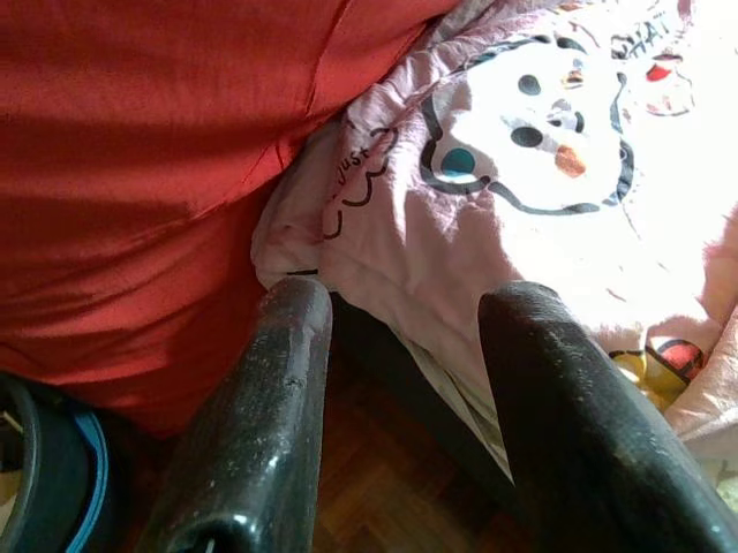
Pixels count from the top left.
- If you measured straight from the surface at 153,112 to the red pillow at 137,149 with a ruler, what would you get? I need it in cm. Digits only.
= 2.9
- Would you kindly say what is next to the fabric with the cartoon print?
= A large red fabric item is next to the cartoon-print fabric, on its left.
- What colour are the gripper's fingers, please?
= Black
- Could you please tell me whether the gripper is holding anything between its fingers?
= No, the gripper's two fingers are apart with nothing held between them.
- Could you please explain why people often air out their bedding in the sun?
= Sunlight and fresh air help to dry out moisture and freshen the bedding.
